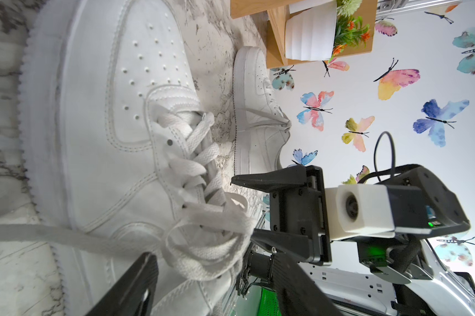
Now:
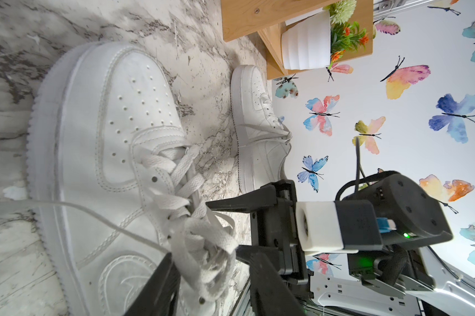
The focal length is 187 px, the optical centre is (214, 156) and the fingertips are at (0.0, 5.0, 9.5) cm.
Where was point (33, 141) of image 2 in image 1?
[28, 82]
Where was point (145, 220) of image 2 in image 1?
[158, 186]
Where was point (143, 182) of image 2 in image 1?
[158, 144]
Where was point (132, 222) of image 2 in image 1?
[144, 187]
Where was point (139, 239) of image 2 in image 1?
[152, 206]
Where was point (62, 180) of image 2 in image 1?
[64, 132]
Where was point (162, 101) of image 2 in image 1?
[179, 59]
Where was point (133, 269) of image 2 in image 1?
[144, 239]
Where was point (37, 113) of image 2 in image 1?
[33, 49]
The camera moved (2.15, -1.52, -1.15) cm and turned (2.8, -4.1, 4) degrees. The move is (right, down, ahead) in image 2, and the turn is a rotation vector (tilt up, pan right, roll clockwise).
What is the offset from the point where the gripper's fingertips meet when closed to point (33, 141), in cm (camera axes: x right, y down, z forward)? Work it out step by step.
Same point in image 1: (28, 82)
Lens distortion: small, but non-square pixels can throw off triangulation
Depth by eye ≈ 11.2 cm
Right of the camera = (x - centre x) · depth / focal length = (33 - 214) · 11.2 / 187 = -10.8 cm
Down from the camera = (y - centre y) · depth / focal length = (141 - 156) · 11.2 / 187 = -0.9 cm
From the fingertips = (right, down, depth) - fingertips = (-10.8, -0.9, 11.2) - (0.0, 5.0, 9.5) = (-10.8, -5.9, 1.7) cm
Would the fingertips close on that exact spot? no
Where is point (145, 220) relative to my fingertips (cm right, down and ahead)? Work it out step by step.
Same point in image 1: (158, 186)
Lens distortion: small
With the camera's turn undone = (158, 186) rotated by (-2.8, 4.1, -4) degrees = (174, 198)
Parallax in x = 174 - 145 = 29 px
Pixels from centre = 174 - 214 = -40 px
Depth = (focal length · move right - pixels from centre · move ahead) / parallax = (187 · 2.15 - (-40) · (-1.15)) / 29 = (402.05 - 46) / 29 = 356.05 / 29 = 12.3 cm
Right of the camera ≈ -4.5 cm
Down from the camera ≈ 4.0 cm
From the fingertips = (right, down, depth) - fingertips = (-4.5, 4.0, 12.3) - (0.0, 5.0, 9.5) = (-4.5, -1.0, 2.8) cm
Would the fingertips close on that exact spot? no
